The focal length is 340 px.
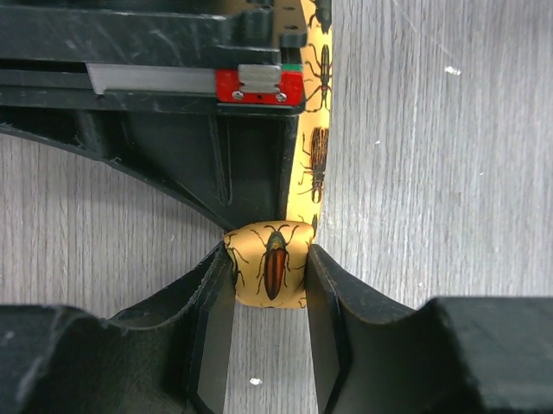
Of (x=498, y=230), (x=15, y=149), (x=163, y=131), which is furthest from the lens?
(x=498, y=230)

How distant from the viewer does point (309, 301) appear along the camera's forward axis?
0.122 m

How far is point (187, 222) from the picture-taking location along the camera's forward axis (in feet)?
0.532

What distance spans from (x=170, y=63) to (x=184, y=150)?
0.042m

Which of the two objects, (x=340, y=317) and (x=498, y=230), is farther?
(x=498, y=230)

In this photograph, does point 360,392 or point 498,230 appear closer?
point 360,392

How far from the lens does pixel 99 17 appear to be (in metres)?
0.065

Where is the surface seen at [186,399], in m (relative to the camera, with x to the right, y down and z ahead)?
(-0.019, 0.041, 0.072)

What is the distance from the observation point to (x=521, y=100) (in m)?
0.174

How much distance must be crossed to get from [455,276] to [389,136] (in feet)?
0.262

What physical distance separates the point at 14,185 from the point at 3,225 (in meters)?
0.020

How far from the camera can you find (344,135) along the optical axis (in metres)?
0.167

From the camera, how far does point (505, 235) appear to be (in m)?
0.176

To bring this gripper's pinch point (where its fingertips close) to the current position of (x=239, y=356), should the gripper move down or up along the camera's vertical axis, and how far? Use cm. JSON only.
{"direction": "down", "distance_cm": 5.5}

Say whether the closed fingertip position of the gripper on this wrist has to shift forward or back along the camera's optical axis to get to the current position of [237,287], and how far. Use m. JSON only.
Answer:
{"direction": "back", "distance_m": 0.018}

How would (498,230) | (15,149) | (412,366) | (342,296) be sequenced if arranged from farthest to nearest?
1. (498,230)
2. (15,149)
3. (342,296)
4. (412,366)

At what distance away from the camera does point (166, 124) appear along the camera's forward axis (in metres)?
0.105

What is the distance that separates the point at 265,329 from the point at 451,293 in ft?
0.320

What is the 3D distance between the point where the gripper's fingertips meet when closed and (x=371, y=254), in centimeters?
5.5

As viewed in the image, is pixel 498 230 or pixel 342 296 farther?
pixel 498 230

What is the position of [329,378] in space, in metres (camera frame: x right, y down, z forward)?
(0.013, 0.042, 0.083)

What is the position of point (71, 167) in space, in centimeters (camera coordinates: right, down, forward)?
(-9.6, -1.9, 15.7)

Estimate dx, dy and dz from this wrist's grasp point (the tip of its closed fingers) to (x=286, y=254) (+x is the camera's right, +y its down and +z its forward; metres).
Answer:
(0.007, -0.001, -0.020)

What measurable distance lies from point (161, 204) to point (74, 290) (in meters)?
0.057

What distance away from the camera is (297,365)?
16.9 cm

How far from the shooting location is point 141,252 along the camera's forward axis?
0.528ft

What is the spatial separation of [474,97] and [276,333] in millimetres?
156
